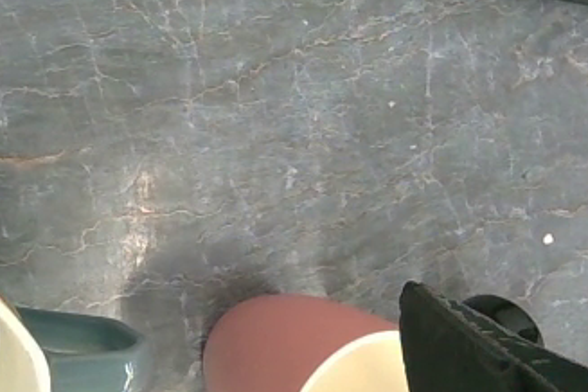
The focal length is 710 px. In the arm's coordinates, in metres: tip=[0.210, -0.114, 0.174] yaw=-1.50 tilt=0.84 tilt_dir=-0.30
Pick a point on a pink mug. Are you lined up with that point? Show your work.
Pink mug: pixel (304, 371)
Going straight down, the gripper lands at: (55, 227)
Error right in the image: about 0.067 m
Error up in the image: about -0.043 m
Image right, in the arm's axes = (cos(yaw), sin(yaw)) = (cos(-1.50), sin(-1.50)) = (0.071, -0.997)
Image up, in the arm's axes = (-sin(yaw), cos(yaw)) = (0.997, 0.071)
Move = error right * image right + error up * image up = 0.067 * (0.071, -0.997) + (-0.043) * (0.997, 0.071) = (-0.038, -0.070) m
New position = tip + move = (0.210, -0.114) + (-0.038, -0.070) = (0.172, -0.184) m
Distance to move = sqrt((-0.038)^2 + (-0.070)^2) = 0.080 m
Lined up (within 0.02 m)? 0.080 >= 0.02, so no
